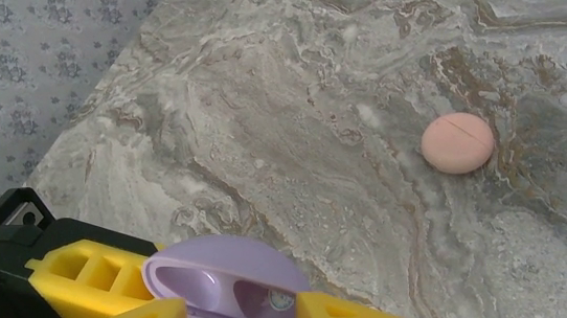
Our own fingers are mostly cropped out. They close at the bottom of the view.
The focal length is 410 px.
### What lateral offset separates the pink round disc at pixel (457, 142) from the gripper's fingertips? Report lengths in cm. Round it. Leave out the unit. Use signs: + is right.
16

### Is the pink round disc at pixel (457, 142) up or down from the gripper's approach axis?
down

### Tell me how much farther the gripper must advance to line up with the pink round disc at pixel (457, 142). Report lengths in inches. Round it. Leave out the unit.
8

